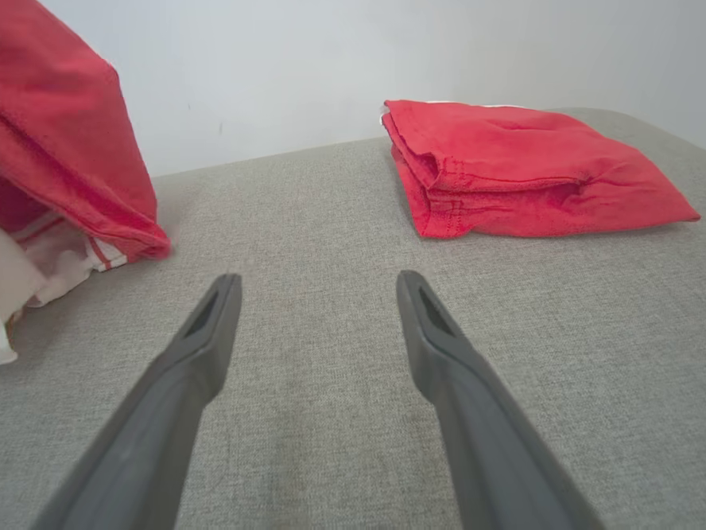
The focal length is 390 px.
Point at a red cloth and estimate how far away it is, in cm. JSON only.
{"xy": [510, 170], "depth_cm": 22.7}
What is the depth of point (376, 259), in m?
0.23
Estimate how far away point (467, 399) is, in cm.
7.3
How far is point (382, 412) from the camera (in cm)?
16.4
